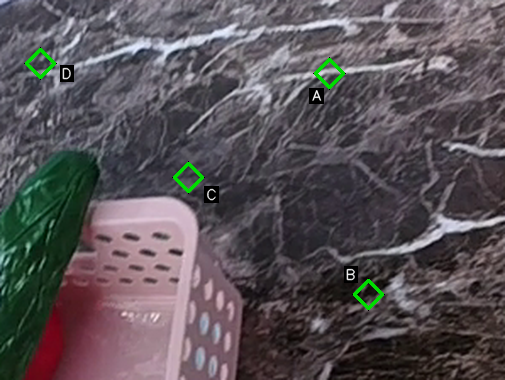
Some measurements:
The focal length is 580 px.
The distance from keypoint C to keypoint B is 12.9 centimetres.
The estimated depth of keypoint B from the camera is 27.4 centimetres.
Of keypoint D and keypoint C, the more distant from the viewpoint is keypoint D.
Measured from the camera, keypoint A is 34.6 centimetres away.
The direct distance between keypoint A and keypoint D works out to 24.6 centimetres.
